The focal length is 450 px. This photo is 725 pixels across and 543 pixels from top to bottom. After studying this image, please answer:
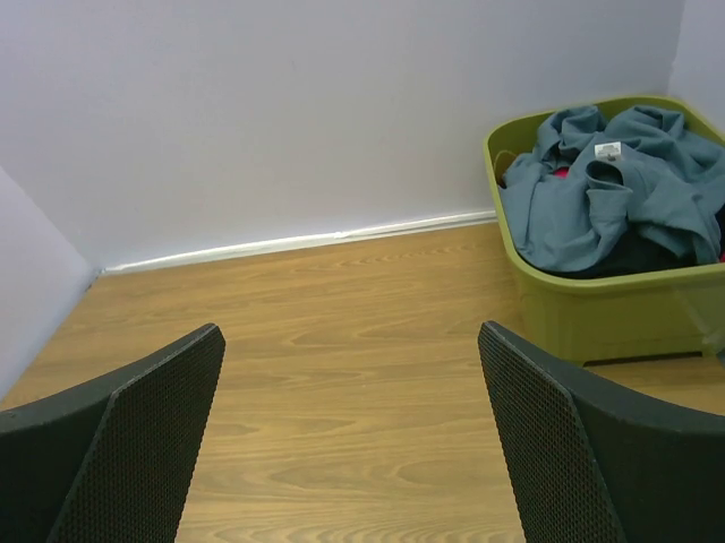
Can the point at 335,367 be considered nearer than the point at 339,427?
No

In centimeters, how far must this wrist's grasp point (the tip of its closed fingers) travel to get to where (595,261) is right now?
38.7

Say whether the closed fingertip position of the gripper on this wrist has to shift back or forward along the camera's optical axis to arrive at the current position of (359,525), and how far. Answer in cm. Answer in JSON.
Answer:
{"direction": "forward", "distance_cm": 31.9}

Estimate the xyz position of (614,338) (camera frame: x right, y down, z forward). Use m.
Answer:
(0.271, 0.069, 0.481)

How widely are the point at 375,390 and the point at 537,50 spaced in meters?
0.527

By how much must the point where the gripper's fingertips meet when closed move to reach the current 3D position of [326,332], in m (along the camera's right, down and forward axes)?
(-0.052, 0.068, 0.533)

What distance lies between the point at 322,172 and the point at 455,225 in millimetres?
260

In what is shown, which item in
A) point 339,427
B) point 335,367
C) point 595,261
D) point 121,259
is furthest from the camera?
point 121,259

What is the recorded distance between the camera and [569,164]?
609 mm

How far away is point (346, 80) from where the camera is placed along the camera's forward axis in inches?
27.34

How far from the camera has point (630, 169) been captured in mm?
460

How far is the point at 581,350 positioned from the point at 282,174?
22.74 inches

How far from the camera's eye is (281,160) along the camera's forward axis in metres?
0.805

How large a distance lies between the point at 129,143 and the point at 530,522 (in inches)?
35.70

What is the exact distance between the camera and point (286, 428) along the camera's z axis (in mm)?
577

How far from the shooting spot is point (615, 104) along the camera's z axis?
64.6cm

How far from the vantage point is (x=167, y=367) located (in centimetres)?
11.0

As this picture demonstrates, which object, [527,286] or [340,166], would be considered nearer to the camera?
[527,286]

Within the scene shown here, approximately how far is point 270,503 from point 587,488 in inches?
20.00

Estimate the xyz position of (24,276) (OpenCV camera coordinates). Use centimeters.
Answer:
(-69.8, 0.4, 90.7)

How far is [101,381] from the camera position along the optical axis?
3.77 inches

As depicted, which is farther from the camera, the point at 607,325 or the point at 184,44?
the point at 184,44

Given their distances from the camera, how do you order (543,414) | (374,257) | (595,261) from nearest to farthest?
(543,414) < (595,261) < (374,257)

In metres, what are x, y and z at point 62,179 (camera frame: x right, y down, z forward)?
(-0.610, -0.193, 0.895)

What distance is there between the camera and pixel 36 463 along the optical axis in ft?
0.219

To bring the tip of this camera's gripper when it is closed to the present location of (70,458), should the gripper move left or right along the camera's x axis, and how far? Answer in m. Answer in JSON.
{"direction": "left", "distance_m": 0.044}

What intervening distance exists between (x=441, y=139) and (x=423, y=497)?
0.538 m
